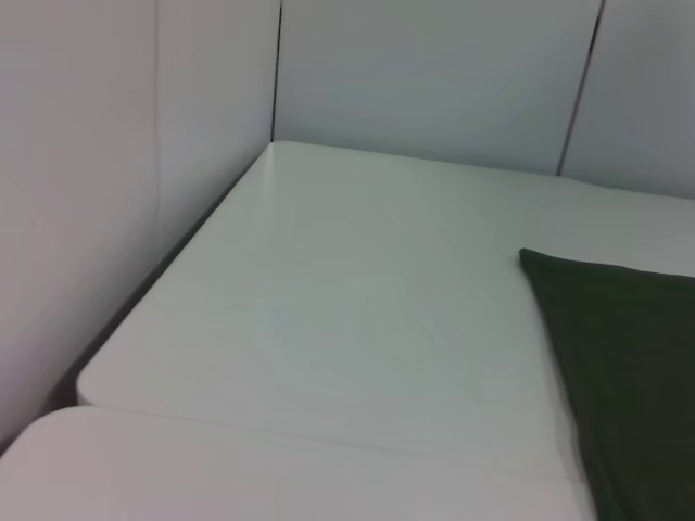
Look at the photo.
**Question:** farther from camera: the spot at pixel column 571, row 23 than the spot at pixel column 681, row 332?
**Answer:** yes

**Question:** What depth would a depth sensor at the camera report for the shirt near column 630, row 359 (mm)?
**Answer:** 460 millimetres

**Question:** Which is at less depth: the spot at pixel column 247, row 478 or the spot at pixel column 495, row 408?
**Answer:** the spot at pixel column 247, row 478

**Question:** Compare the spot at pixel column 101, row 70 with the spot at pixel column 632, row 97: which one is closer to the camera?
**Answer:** the spot at pixel column 101, row 70

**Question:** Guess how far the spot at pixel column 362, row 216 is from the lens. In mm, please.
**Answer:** 659 millimetres

